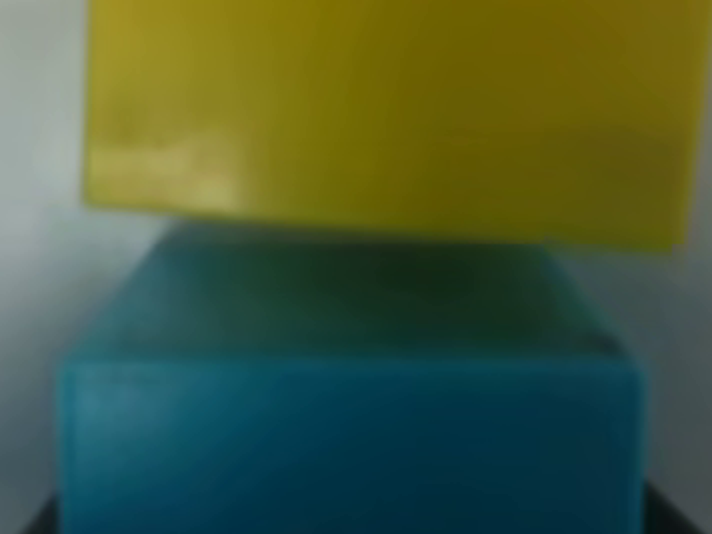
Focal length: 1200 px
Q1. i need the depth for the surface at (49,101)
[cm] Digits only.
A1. 11.9

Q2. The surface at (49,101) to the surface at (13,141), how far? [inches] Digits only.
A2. 0.2

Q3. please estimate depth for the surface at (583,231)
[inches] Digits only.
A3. 3.5

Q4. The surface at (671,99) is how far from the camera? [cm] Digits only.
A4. 8.7

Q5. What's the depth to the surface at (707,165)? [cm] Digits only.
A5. 12.0

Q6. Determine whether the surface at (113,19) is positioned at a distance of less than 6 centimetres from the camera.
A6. No

